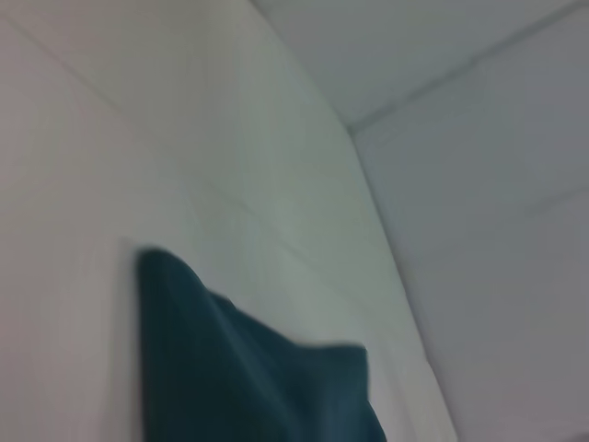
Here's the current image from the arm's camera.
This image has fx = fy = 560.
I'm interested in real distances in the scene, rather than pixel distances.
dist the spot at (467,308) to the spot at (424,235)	167 millimetres.
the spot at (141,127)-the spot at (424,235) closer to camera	The spot at (141,127).
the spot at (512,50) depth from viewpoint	1139 millimetres.
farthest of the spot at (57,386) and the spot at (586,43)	The spot at (586,43).
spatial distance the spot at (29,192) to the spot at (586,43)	1075 millimetres.
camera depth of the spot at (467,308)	979 millimetres.
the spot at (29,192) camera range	294 millimetres.
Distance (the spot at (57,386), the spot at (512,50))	1126 millimetres.
